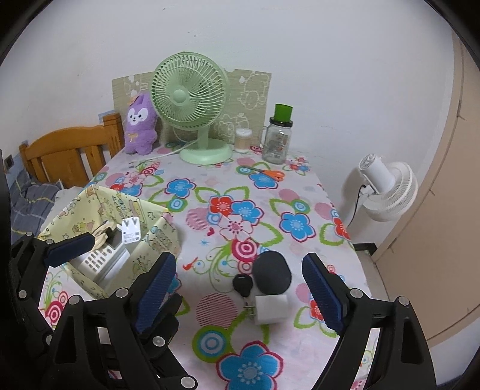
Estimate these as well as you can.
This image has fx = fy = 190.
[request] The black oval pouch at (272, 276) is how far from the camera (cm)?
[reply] 25.8
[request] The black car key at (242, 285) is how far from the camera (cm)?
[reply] 26.3
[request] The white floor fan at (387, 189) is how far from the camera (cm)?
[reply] 55.2
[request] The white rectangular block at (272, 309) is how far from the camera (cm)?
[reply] 21.6
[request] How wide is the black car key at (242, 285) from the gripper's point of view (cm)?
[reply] 3.2
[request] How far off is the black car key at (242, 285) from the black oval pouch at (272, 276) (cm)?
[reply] 4.7
